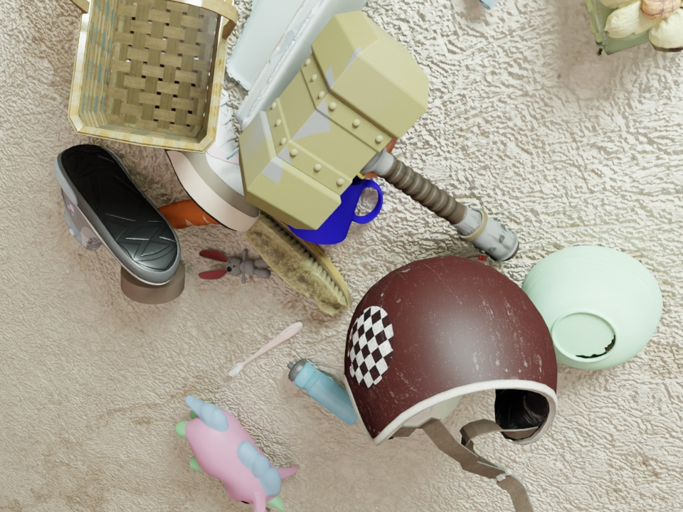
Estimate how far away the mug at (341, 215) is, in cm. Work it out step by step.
Opposite edges: (305, 241), (380, 186)
Real size across the view ≈ 11.2 cm
Size in the image = √((380 − 305)² + (241 − 186)²) = 93 px
Focal length ≈ 650 px
Distance = focal length × real size ÷ size in the image = 650 × 11.2 ÷ 93 = 78.3 cm
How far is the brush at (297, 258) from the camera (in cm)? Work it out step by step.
Opposite edges: (254, 223), (349, 307)
Real size across the view ≈ 17.1 cm
Size in the image = √((349 − 254)² + (307 − 223)²) = 127 px
Distance = focal length × real size ÷ size in the image = 650 × 17.1 ÷ 127 = 87.5 cm
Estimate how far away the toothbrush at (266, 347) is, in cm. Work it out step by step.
Opposite edges: (227, 374), (302, 322)
Real size across the view ≈ 14.1 cm
Size in the image = √((302 − 227)² + (374 − 322)²) = 91 px
Distance = focal length × real size ÷ size in the image = 650 × 14.1 ÷ 91 = 100.7 cm
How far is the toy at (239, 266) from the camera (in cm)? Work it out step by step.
Opposite edges: (199, 273), (271, 273)
Real size across the view ≈ 10.4 cm
Size in the image = 271 − 199 = 72 px
Distance = focal length × real size ÷ size in the image = 650 × 10.4 ÷ 72 = 93.9 cm
